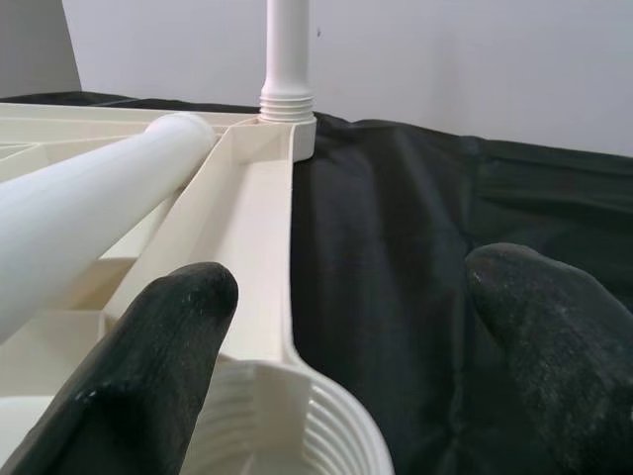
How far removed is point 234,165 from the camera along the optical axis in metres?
0.33

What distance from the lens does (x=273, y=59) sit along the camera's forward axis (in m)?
0.32

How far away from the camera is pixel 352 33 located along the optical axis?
512mm

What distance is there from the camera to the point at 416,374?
0.15m

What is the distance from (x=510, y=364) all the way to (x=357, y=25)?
515mm

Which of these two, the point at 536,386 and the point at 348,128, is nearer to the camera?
the point at 536,386

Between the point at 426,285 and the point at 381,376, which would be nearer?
the point at 381,376

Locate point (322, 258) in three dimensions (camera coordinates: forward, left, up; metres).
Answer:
(0.216, -0.003, -0.013)

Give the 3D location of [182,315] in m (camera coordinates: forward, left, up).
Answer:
(0.073, 0.025, -0.015)

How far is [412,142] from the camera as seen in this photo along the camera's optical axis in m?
0.38

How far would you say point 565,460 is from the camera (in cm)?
6.5

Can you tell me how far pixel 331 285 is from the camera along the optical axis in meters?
0.20

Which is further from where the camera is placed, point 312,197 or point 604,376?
point 312,197

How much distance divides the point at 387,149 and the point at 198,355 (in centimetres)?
32.0

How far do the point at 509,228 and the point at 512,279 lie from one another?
20.2 cm

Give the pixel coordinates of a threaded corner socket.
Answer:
[287, 421]

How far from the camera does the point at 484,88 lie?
18.53 inches

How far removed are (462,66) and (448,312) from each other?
0.39 meters
